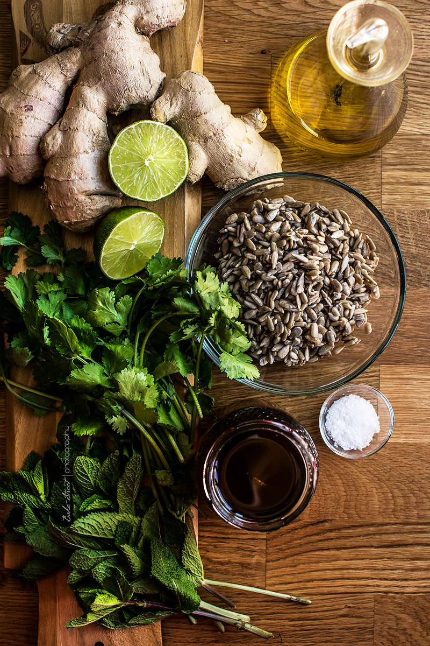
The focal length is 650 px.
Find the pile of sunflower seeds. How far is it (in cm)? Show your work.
Pixel: (297, 278)
Endpoints: (257, 200), (336, 354)
Size in the image = sqrt((336 - 257)**2 + (354 - 200)**2) = 173 px
Actual size ~ 11.8 cm
Depth = focal length * actual size / size in the image = 650 * 11.8 / 173 = 44.3 cm
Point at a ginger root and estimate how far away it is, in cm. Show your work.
Pixel: (215, 132)
Endpoints: (165, 87), (265, 174)
Size in the image = sqrt((265 - 165)**2 + (174 - 87)**2) = 133 px
Actual size ~ 9.1 cm
Depth = focal length * actual size / size in the image = 650 * 9.1 / 133 = 44.5 cm
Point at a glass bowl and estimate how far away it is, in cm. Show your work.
Pixel: (384, 277)
Endpoints: (271, 174), (356, 376)
Size in the image = sqrt((356 - 271)**2 + (376 - 174)**2) = 219 px
Actual size ~ 15.5 cm
Depth = focal length * actual size / size in the image = 650 * 15.5 / 219 = 46.0 cm
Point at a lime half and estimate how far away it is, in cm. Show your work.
Pixel: (148, 161)
Endpoints: (119, 188), (177, 133)
Size in the image = sqrt((177 - 119)**2 + (188 - 133)**2) = 80 px
Actual size ~ 5.3 cm
Depth = focal length * actual size / size in the image = 650 * 5.3 / 80 = 43.1 cm
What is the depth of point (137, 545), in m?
0.425
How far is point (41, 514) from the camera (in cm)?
43.9
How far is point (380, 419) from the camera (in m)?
0.478
